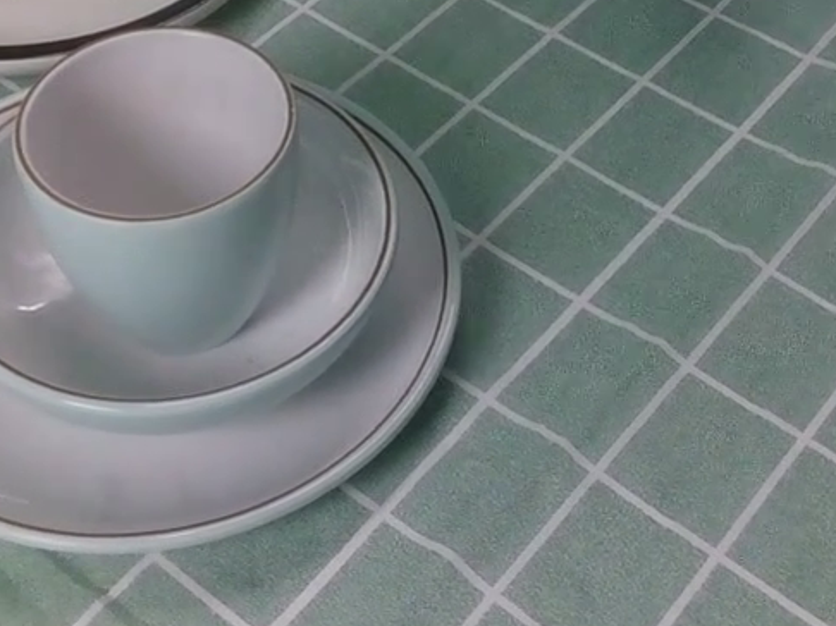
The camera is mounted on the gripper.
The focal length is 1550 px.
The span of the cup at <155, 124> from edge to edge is 2.7 inches.
